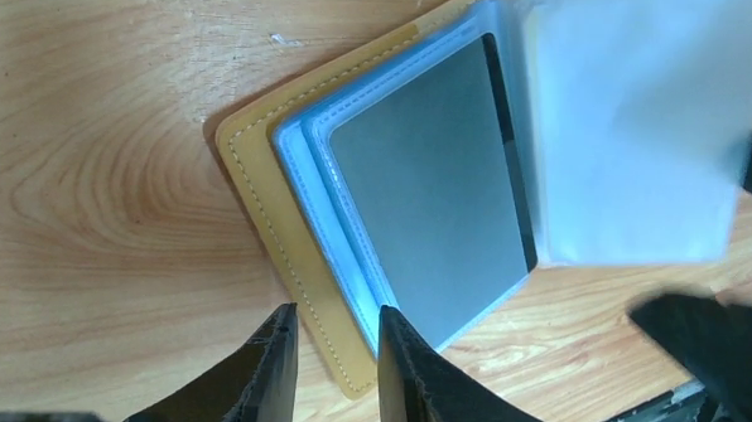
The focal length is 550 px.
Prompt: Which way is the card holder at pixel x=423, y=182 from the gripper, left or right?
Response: Right.

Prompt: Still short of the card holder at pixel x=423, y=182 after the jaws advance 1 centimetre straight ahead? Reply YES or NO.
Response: YES.

